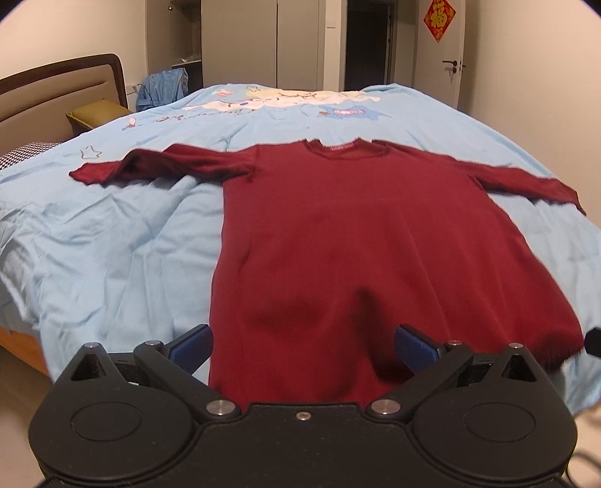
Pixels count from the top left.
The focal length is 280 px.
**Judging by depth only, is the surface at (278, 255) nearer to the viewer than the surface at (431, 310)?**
No.

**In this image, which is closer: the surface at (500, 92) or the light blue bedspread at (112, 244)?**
The light blue bedspread at (112, 244).

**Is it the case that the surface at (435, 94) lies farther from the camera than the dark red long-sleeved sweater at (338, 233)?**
Yes.

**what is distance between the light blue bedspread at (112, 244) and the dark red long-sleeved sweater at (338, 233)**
25.3 centimeters.

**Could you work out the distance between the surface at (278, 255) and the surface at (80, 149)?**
71.8 centimeters.

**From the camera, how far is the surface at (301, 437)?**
5.3 centimeters.

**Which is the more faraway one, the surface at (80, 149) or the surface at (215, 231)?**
The surface at (80, 149).

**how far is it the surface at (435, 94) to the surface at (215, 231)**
270.2 centimeters.

